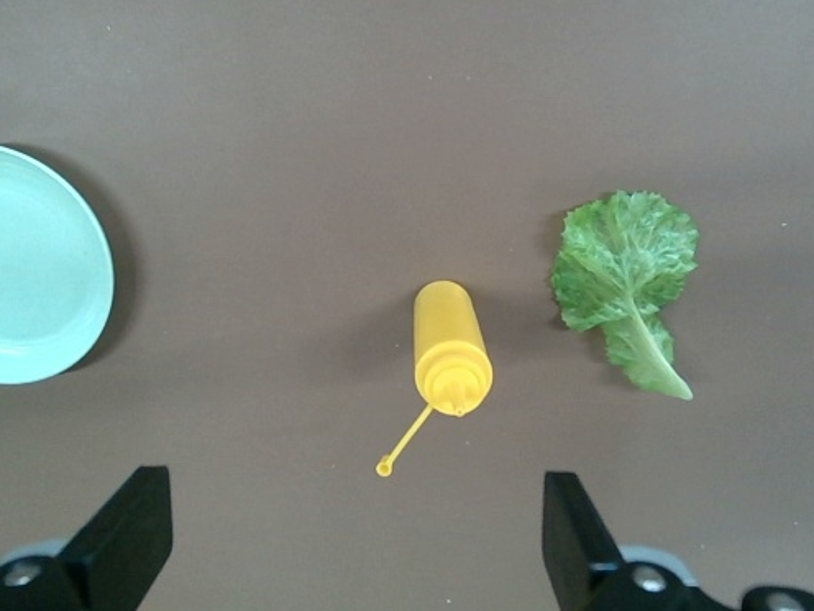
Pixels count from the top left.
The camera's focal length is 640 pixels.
1. Which sits closer to the frame's right border: the yellow squeeze bottle @ (453, 367) or the green lettuce leaf?
the green lettuce leaf
2. If the robot grabbed the green lettuce leaf when it meant to grab the yellow squeeze bottle @ (453, 367), did it err to the right or left?
right
3. If the robot collected items in top-down order as shown in the photo, which of the green lettuce leaf or the yellow squeeze bottle @ (453, 367) would be collected earlier?
the green lettuce leaf
